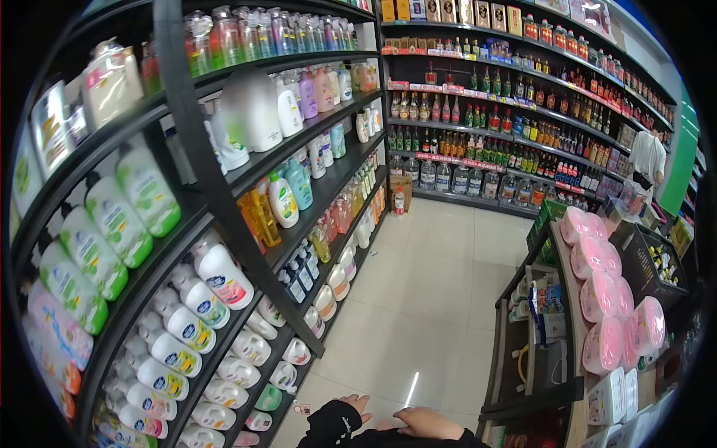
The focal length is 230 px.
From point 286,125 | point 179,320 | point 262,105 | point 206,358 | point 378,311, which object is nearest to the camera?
point 179,320

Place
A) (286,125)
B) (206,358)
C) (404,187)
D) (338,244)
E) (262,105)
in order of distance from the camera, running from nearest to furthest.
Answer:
(206,358), (262,105), (286,125), (338,244), (404,187)

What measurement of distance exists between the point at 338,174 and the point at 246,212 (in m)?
0.645

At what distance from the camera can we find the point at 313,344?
111.8cm

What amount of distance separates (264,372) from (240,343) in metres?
0.201

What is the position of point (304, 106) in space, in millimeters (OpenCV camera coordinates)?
(-244, -520, 870)

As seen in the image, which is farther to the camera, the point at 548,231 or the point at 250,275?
the point at 548,231

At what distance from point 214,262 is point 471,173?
2.059 m

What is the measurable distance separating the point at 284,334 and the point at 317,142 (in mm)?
903

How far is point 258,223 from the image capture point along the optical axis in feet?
2.562

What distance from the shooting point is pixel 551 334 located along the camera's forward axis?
63.9 cm

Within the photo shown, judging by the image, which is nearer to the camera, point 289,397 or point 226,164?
point 226,164

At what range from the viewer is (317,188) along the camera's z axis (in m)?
1.150

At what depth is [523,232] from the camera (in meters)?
1.816

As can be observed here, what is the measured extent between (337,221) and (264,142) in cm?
67.4

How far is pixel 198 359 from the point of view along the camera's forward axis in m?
0.460

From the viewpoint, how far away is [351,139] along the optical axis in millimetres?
1544

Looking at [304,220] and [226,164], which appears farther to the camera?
[304,220]

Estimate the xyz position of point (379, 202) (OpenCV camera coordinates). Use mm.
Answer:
(147, -209, 1877)

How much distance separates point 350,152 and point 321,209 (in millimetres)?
574

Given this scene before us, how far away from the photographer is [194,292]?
0.482 meters

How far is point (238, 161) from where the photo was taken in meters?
0.603

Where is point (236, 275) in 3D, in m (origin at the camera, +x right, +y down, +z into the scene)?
(-0.366, 0.140, 0.595)
